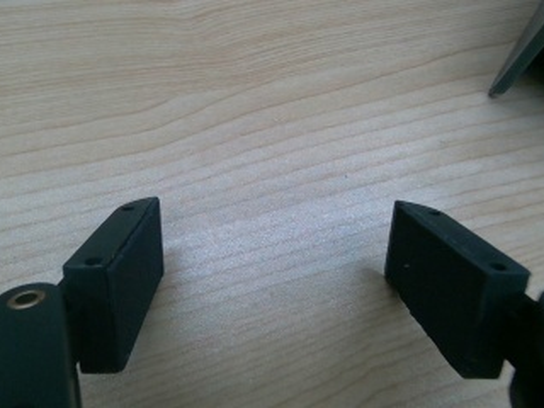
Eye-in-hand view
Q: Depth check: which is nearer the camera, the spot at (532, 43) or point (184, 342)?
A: point (184, 342)
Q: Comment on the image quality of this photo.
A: The photo is somewhat soft and grainy, with a pale sheen of light on the surface between the fingers.
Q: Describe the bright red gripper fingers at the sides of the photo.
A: The gripper fingers are black rather than red, and they look like angular blocks.
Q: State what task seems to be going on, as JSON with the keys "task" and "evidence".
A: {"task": "unclear", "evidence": "the gripper's jaws are open above a wood-grain surface with nothing held between them"}
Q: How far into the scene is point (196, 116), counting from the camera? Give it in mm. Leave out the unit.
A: 136
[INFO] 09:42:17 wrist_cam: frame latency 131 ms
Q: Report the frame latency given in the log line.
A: The logged frame latency is 131 ms.
